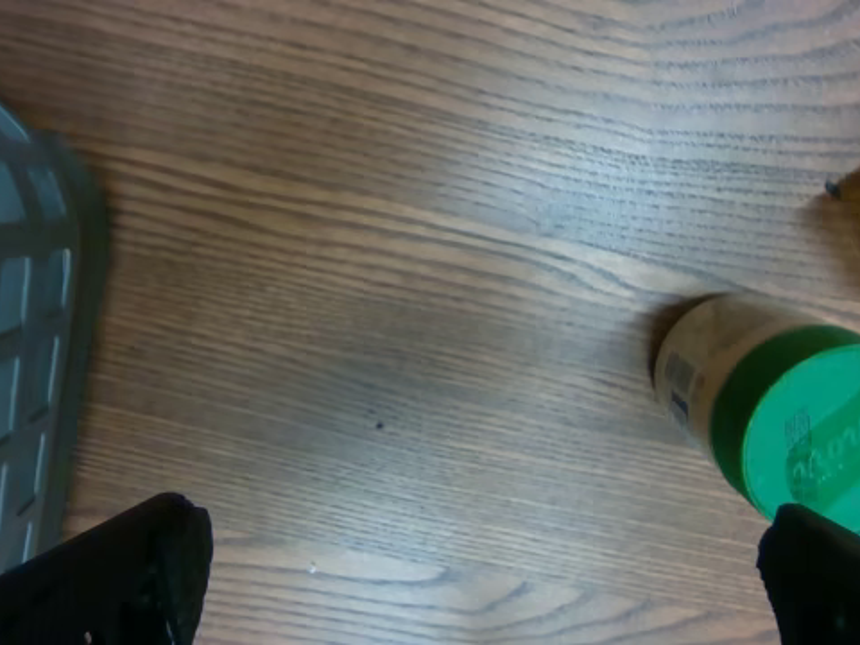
**How far forward along the approach axis does the green-lid jar sit relative to the gripper's fingertips (centimetres)? Reply in plain English.**
I'd say 7.6 centimeters.

**Would the gripper have to move left or right to meet the green-lid jar? Reply in plain English.**
Right, that's it.

